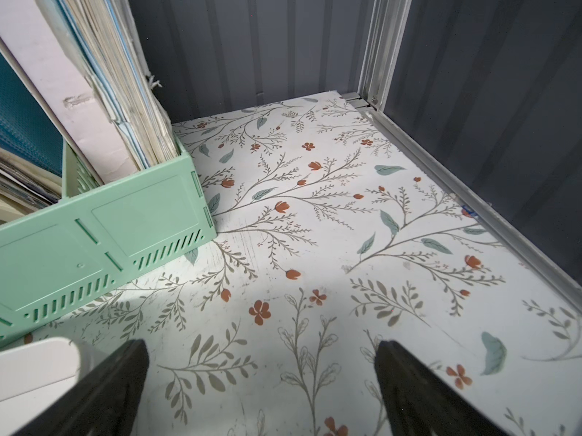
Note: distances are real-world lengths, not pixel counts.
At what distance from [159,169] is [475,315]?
247mm

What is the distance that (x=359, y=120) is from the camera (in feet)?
1.27

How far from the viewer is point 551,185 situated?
240mm

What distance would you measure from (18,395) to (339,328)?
0.22m

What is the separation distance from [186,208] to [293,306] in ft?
0.37

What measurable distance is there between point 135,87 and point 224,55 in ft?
0.94

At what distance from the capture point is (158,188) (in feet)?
0.56

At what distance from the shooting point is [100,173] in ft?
0.68

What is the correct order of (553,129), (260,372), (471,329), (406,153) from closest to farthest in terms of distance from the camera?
(260,372) < (471,329) < (553,129) < (406,153)

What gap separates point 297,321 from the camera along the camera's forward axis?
0.611ft

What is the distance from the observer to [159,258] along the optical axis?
0.685 feet

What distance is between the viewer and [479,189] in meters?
0.30

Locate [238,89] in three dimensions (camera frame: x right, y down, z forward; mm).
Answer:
(-92, -206, 411)

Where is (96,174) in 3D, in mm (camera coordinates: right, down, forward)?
(-179, -37, 205)

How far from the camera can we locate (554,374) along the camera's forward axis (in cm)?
17.1

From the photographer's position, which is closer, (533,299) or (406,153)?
(533,299)

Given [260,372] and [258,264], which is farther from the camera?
[258,264]
